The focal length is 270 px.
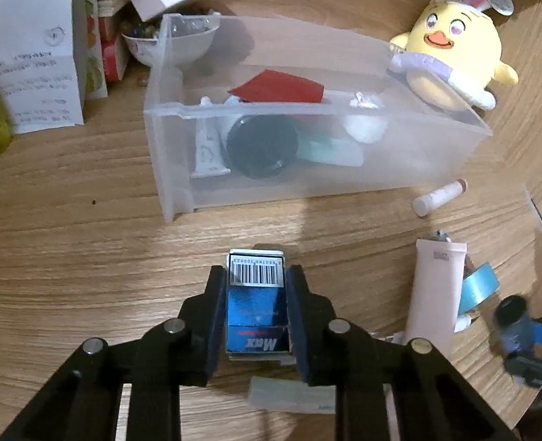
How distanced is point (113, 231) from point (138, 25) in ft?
0.679

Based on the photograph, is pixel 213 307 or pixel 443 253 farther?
pixel 443 253

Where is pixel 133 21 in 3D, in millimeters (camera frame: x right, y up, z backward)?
(-135, 197, -193)

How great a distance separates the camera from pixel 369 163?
166 millimetres

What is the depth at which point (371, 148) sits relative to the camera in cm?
15.3

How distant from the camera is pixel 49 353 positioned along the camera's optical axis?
0.310 feet

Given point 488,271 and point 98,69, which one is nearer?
point 488,271

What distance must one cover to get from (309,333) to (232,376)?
0.200ft

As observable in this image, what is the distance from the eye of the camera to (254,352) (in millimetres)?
105

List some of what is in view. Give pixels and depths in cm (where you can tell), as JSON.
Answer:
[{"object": "bowl", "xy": [169, 40]}, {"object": "black jar", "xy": [261, 147], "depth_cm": 12.8}, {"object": "clear plastic bin", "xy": [414, 158]}, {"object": "barcode", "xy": [256, 274], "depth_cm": 12.5}]

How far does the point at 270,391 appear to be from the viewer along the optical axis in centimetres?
10.0

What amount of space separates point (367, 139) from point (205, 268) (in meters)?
0.115

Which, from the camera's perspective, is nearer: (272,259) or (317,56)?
(272,259)

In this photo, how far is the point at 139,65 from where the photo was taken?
9.74 inches

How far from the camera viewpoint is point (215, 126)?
10.8cm

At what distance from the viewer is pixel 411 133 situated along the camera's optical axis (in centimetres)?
14.8

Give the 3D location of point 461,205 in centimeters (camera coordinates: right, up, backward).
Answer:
(18.4, 1.2, -21.7)

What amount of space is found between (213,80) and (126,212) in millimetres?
164
